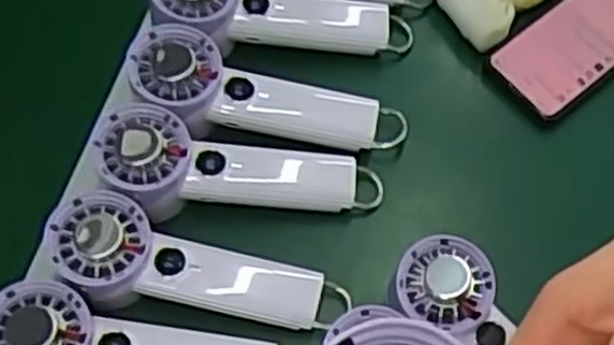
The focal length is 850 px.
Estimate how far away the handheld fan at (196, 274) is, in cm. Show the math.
Opposite edges: (48, 220), (325, 328)
Actual size ≈ 19.6 cm
Size in pixels = √((325 - 48)² + (328 - 220)²) = 297 px
Depth = focal length · actual size / size in pixels = 850 · 19.6 / 297 = 56.1 cm
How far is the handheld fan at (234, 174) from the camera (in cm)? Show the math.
Opposite edges: (94, 135), (375, 207)
Actual size ≈ 19.9 cm
Size in pixels = √((375 - 94)² + (207 - 135)²) = 290 px
Depth = focal length · actual size / size in pixels = 850 · 19.9 / 290 = 58.3 cm
